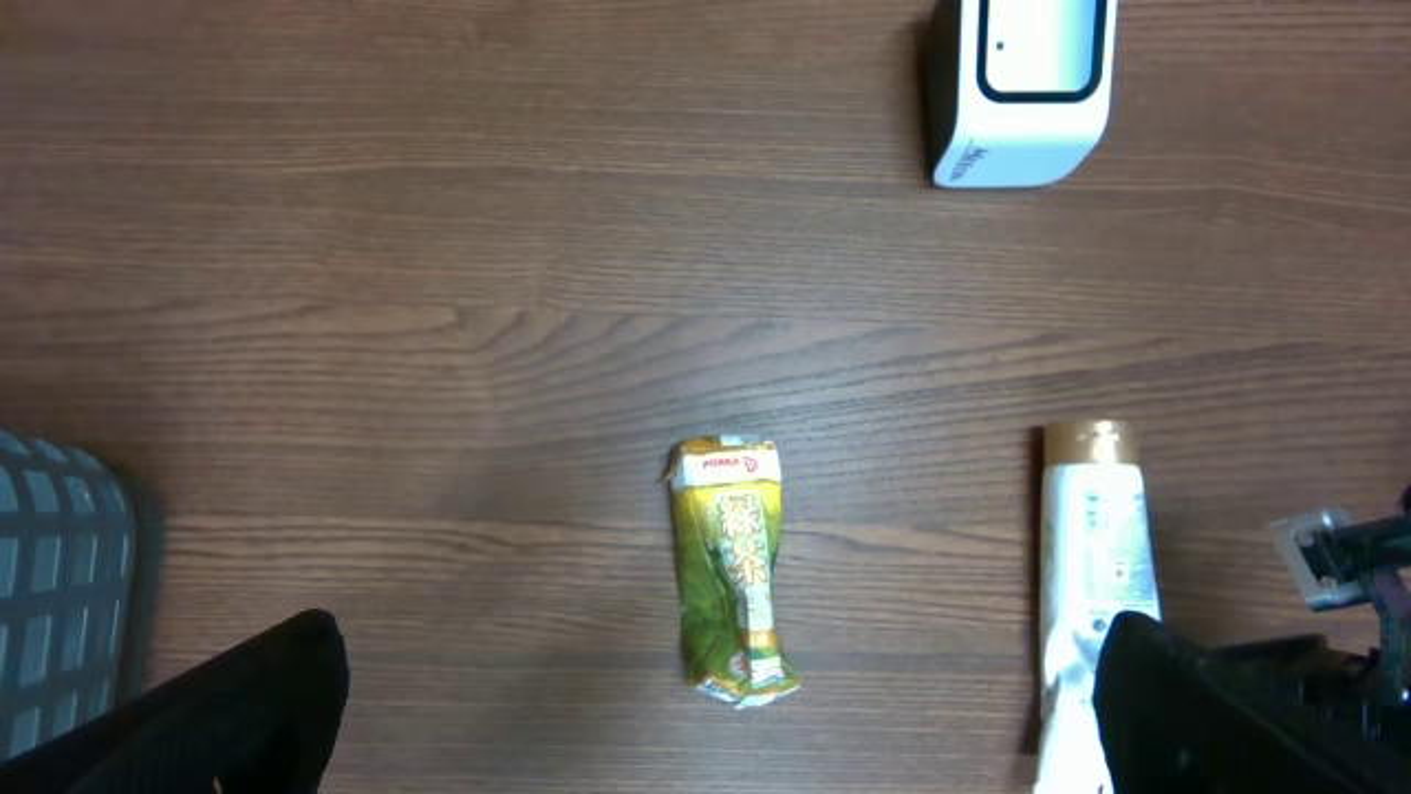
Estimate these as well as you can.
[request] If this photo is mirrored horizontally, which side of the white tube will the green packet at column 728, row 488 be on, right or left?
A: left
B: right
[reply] B
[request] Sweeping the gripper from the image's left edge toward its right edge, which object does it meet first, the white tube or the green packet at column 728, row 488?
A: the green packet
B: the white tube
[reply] A
